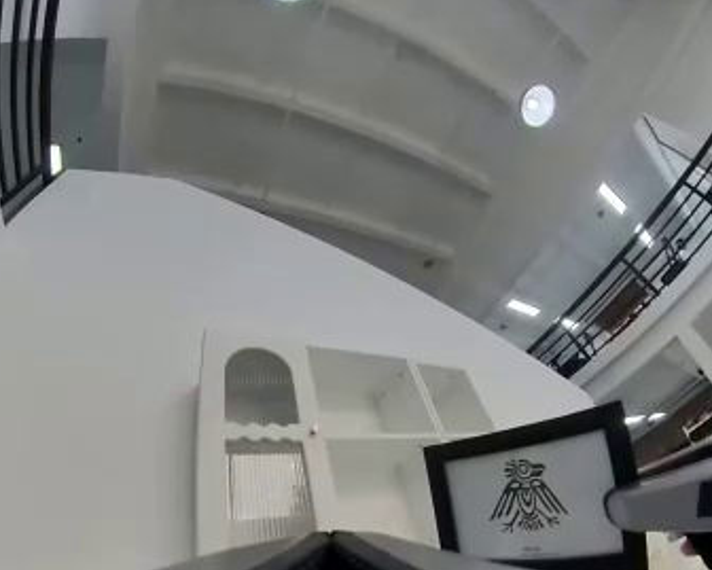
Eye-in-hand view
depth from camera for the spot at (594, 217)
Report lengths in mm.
Depth: 5478 mm.
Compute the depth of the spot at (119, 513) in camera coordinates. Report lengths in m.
0.522 m from the camera.
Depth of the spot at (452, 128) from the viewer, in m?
It's roughly 4.988 m from the lens.
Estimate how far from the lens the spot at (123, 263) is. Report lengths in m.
About 1.284 m from the camera.
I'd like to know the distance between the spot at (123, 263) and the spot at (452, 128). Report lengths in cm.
That's roughly 505.6 cm.
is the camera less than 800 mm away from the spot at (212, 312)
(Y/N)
N
